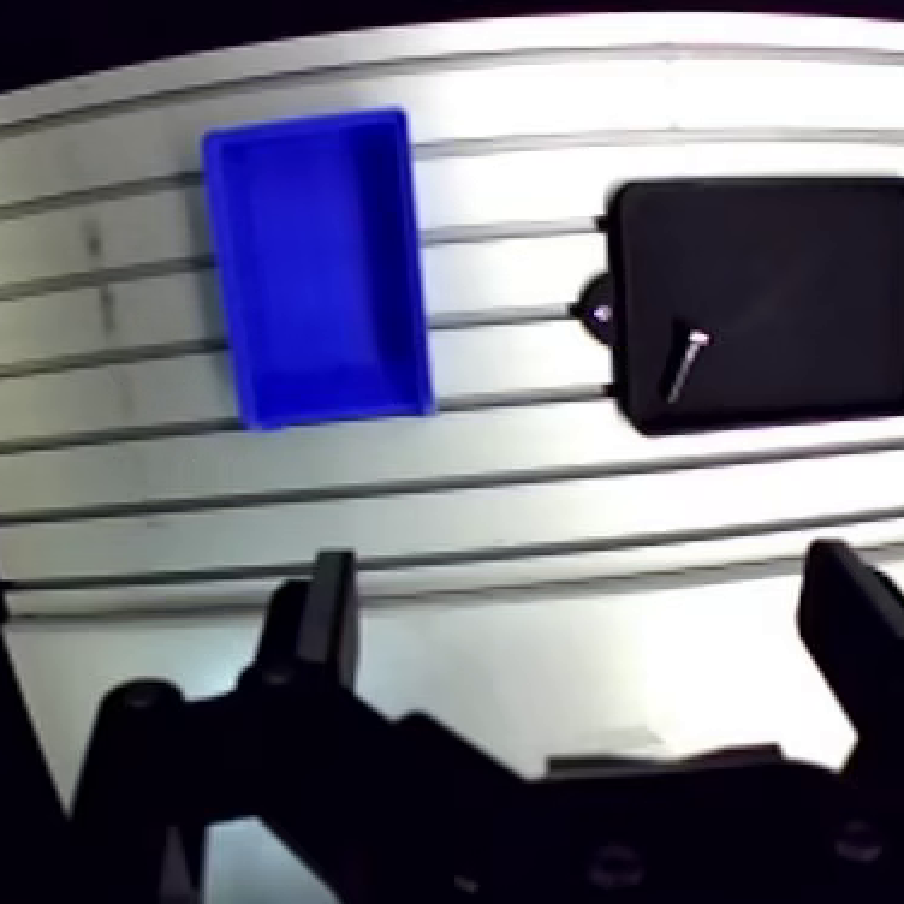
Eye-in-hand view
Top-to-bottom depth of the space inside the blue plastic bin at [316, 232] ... 7.0 cm
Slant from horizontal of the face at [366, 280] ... 2°
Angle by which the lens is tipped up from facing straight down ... 18°
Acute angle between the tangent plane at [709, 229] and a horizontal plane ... 2°
